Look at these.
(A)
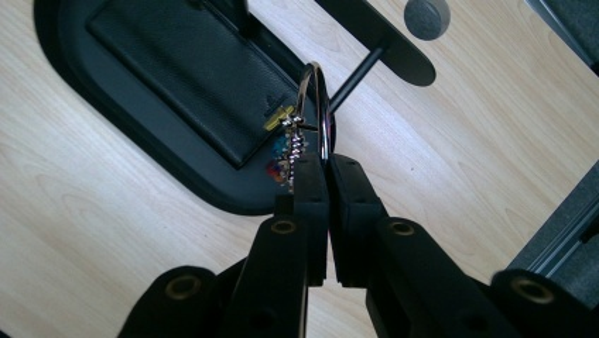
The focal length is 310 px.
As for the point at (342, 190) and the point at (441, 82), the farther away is the point at (441, 82).
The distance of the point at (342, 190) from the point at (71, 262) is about 32.7 centimeters.
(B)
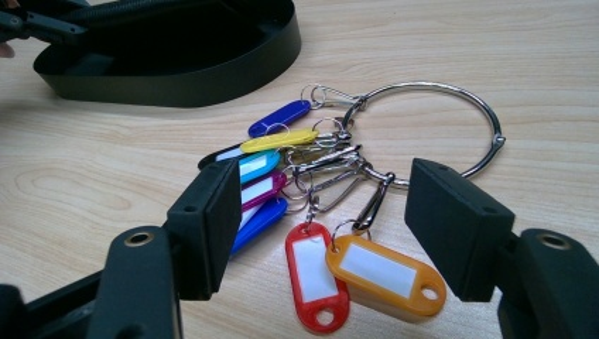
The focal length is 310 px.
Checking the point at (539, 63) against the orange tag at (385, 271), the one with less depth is the orange tag at (385, 271).
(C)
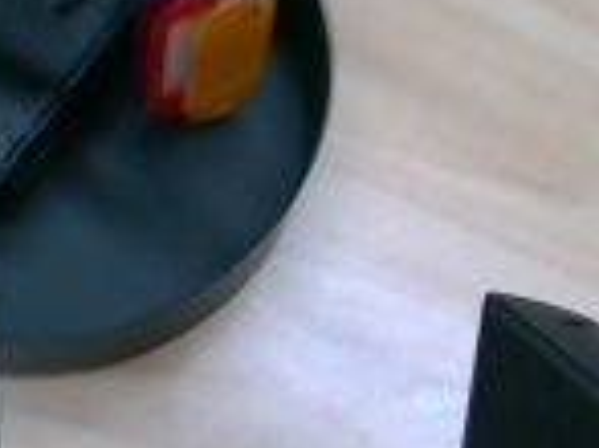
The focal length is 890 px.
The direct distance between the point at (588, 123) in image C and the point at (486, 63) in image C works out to 3.4 centimeters.
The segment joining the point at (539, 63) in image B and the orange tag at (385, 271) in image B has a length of 17.9 centimeters.
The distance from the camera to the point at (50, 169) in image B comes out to 23.0 centimeters.
